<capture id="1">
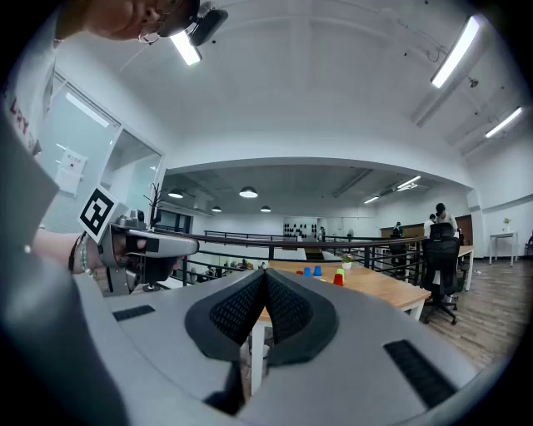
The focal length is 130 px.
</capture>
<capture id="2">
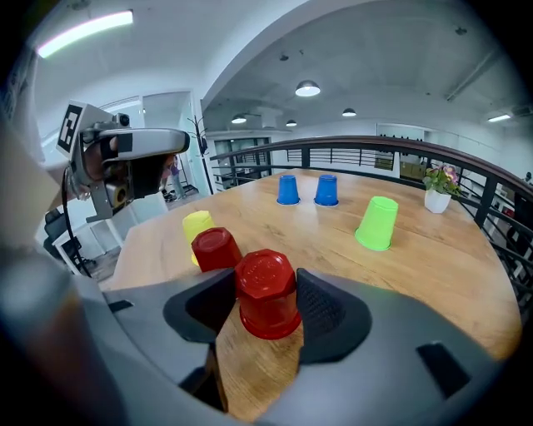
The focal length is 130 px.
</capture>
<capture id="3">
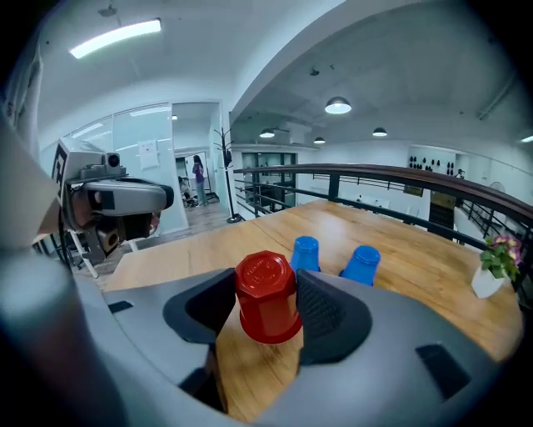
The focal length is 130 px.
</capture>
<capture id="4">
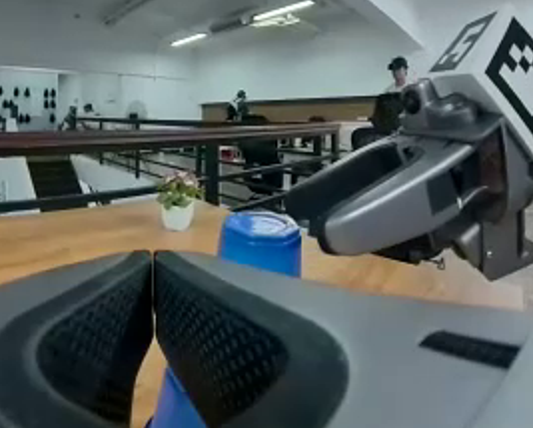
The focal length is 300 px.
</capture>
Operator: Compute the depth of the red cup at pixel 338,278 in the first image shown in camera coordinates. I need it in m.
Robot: 0.68 metres
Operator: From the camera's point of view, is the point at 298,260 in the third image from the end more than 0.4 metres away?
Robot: Nope
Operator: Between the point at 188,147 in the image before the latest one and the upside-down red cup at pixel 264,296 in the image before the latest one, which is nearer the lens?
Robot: The upside-down red cup at pixel 264,296 in the image before the latest one
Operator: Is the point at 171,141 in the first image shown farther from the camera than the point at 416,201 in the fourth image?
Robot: Yep
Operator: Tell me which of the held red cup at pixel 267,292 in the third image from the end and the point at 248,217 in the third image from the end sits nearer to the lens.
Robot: The held red cup at pixel 267,292 in the third image from the end
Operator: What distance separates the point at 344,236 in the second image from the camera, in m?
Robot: 0.22 metres
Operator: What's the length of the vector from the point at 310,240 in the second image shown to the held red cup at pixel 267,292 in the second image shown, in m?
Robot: 0.17 metres
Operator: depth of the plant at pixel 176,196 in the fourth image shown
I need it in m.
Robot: 0.73 metres
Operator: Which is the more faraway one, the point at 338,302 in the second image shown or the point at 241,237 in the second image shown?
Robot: The point at 241,237 in the second image shown
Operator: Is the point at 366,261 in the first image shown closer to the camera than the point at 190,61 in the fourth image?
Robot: Yep
